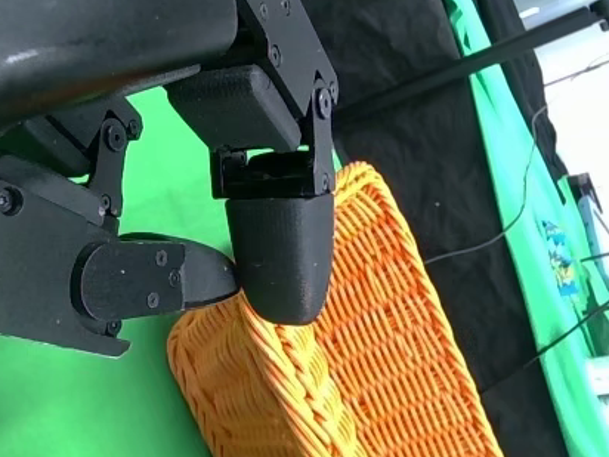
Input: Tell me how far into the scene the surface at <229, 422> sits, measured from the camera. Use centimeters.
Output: 25.7 centimeters
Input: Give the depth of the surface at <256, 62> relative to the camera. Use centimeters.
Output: 11.0 centimeters
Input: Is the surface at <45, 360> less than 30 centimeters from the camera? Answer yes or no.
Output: yes
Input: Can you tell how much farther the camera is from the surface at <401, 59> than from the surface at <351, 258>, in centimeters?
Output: 42.9 centimeters
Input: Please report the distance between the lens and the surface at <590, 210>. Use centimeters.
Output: 147.7 centimeters
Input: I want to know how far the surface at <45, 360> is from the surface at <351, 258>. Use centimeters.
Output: 20.8 centimeters
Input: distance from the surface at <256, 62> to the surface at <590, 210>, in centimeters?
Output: 153.8 centimeters
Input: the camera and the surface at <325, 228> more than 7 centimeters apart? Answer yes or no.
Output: yes
